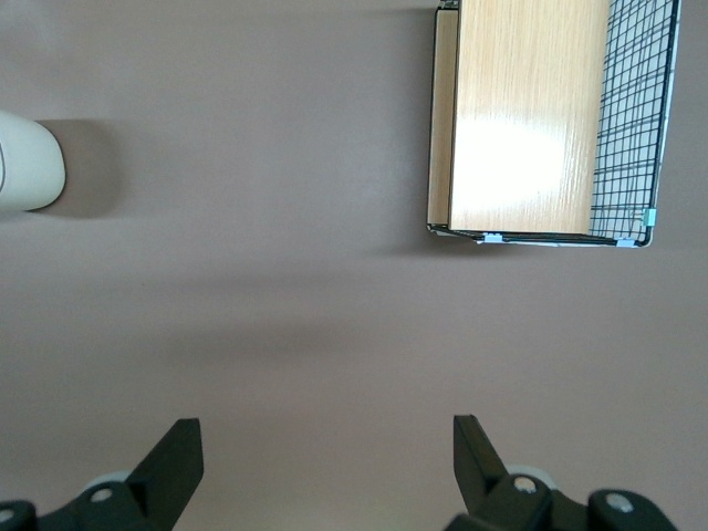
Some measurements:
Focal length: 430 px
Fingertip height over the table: 19 inches
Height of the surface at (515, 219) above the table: 6 inches
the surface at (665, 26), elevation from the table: 9 inches
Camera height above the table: 25 inches
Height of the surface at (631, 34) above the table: 7 inches
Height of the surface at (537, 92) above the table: 6 inches
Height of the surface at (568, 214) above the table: 6 inches
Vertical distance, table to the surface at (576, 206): 6 inches
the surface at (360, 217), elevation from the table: 0 inches
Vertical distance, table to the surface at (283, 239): 0 inches
